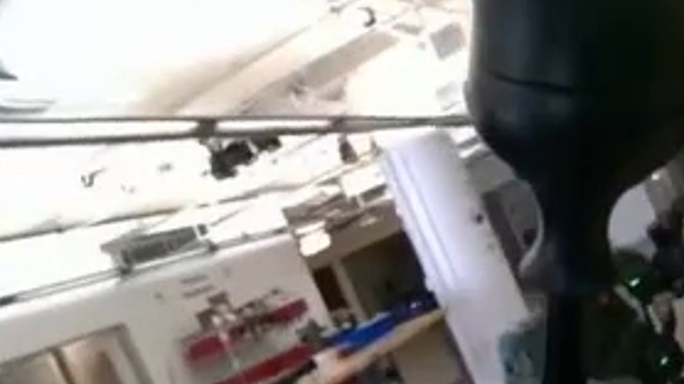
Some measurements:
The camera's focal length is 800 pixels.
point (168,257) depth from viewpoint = 5.37 metres.
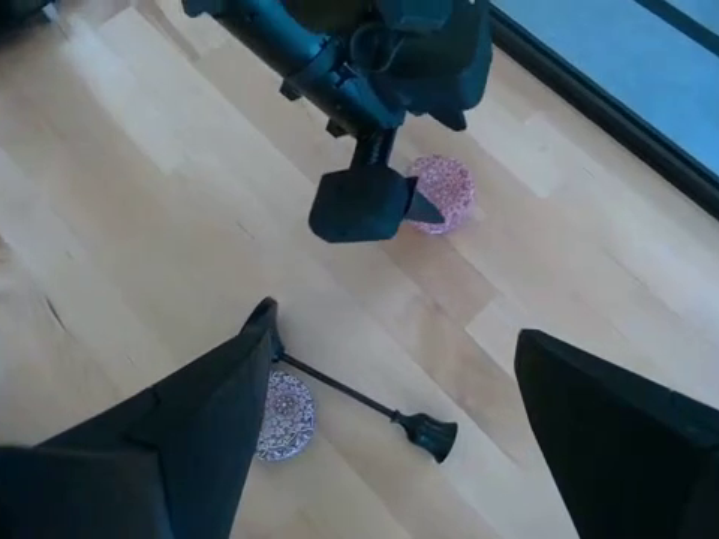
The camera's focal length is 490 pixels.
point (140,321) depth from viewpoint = 0.40 metres.
